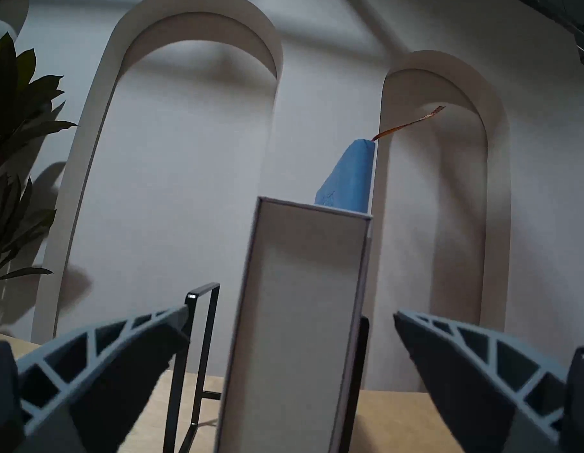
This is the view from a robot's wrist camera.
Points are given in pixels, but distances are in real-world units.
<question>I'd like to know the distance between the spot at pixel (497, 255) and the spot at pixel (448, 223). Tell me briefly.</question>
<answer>Roughly 1.0 ft.</answer>
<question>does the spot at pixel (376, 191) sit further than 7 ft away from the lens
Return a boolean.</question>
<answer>False</answer>
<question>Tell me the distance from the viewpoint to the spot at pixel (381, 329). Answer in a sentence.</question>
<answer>I'd estimate 5.0 ft.</answer>
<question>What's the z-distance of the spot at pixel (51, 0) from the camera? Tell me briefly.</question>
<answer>Approximately 4.0 ft.</answer>
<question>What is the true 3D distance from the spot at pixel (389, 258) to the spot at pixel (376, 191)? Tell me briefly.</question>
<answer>About 1.2 ft apart.</answer>
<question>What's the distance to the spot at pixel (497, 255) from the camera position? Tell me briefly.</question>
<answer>5.2 ft, roughly.</answer>
